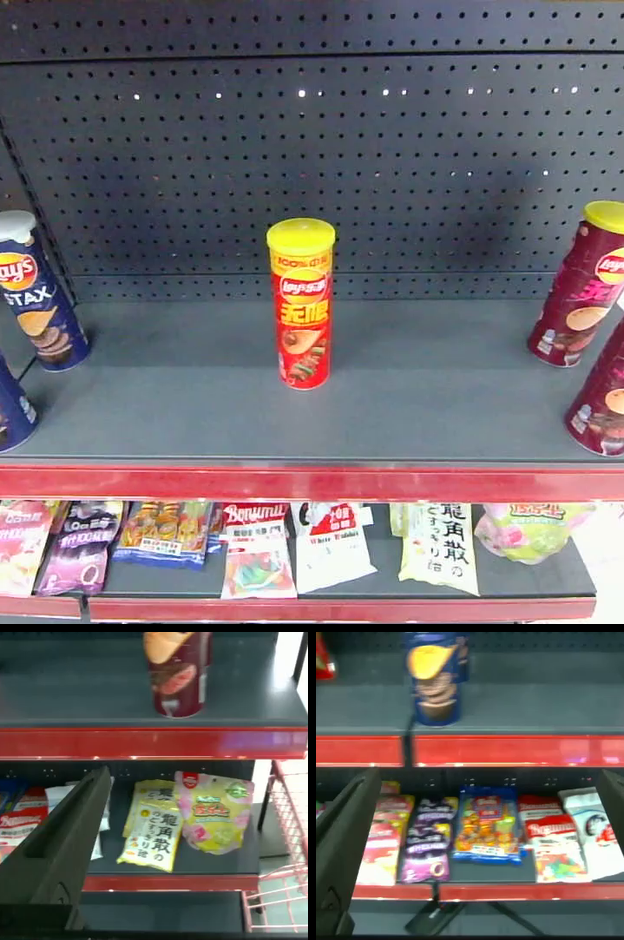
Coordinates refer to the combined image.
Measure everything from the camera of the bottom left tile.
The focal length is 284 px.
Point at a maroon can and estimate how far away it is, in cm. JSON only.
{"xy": [177, 670], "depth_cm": 30.0}
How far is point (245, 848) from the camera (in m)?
0.689
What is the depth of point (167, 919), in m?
0.962
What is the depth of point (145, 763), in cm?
80.6
